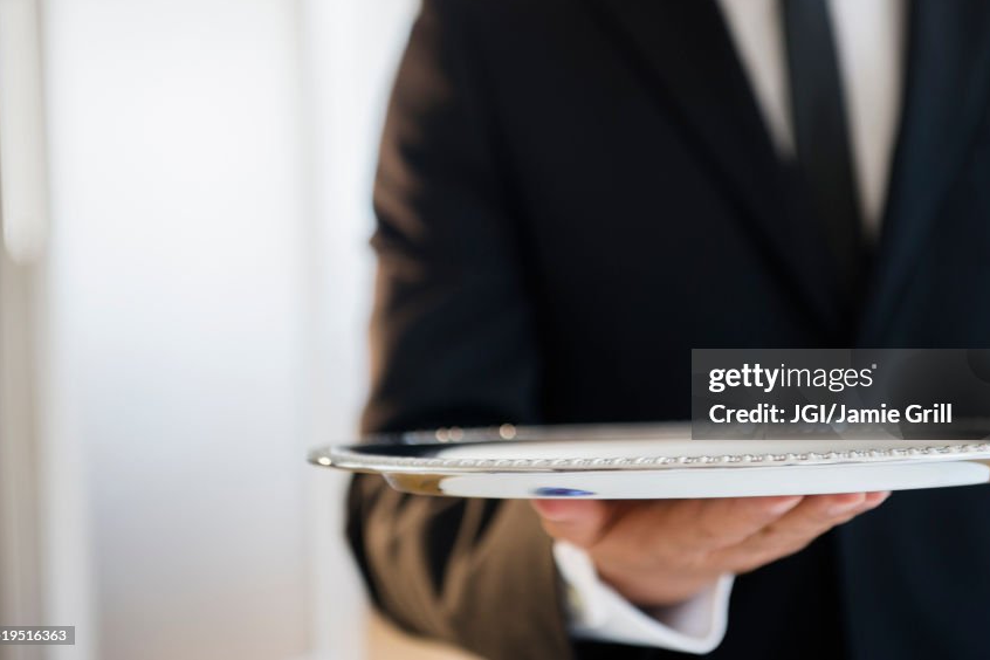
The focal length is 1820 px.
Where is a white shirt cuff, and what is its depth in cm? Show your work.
Pixel: (634, 621)
Edge pixels: (566, 592), (723, 632)
Size in pixels = √((723 − 566)² + (632 − 592)²) = 162 px
Actual size ≈ 9.1 cm
Depth = focal length × actual size ÷ size in pixels = 1820 × 9.1 ÷ 162 = 102.2 cm
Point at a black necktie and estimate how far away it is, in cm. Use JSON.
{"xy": [819, 96], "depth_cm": 108.9}
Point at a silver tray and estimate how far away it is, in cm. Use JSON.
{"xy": [698, 463], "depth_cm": 76.6}
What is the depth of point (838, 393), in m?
0.90
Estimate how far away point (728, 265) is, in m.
1.11
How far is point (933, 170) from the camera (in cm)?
104.7
